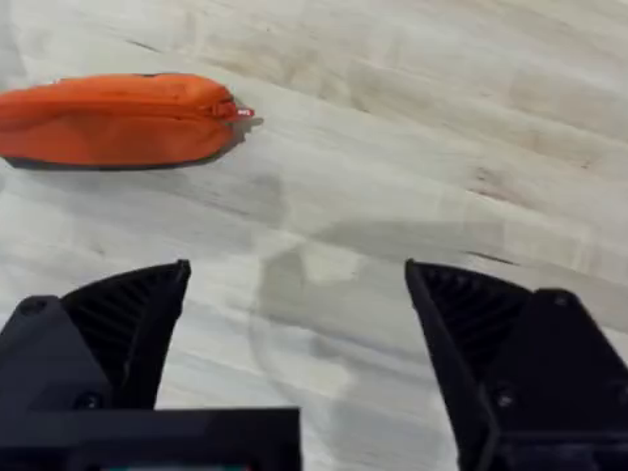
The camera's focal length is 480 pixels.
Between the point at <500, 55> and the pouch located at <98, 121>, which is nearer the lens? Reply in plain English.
The pouch located at <98, 121> is nearer the lens.
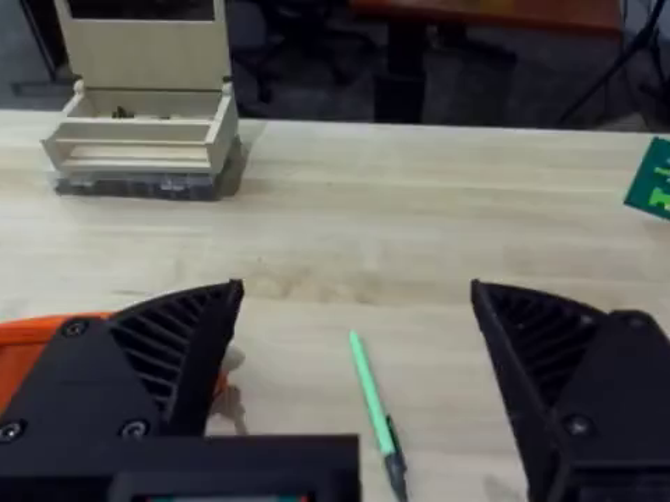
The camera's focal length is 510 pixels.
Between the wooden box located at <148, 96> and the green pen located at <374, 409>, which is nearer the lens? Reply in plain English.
The green pen is nearer the lens.
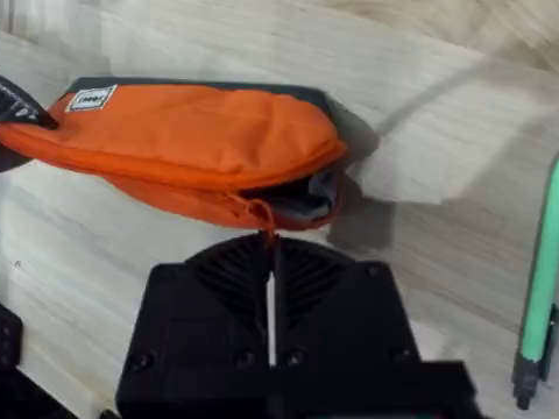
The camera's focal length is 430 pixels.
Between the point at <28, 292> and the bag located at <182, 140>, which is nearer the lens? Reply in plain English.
The bag located at <182, 140> is nearer the lens.
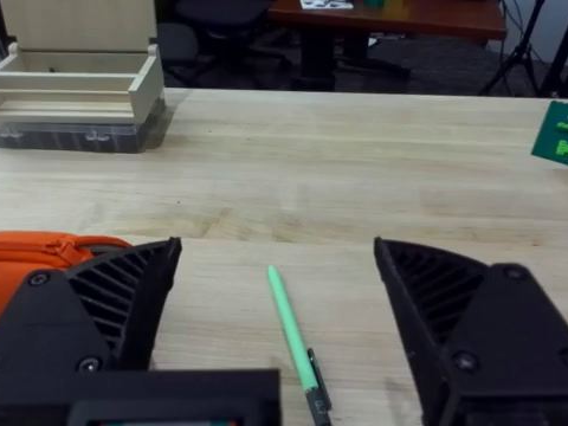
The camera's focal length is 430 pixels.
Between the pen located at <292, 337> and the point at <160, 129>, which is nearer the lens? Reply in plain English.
The pen located at <292, 337> is nearer the lens.
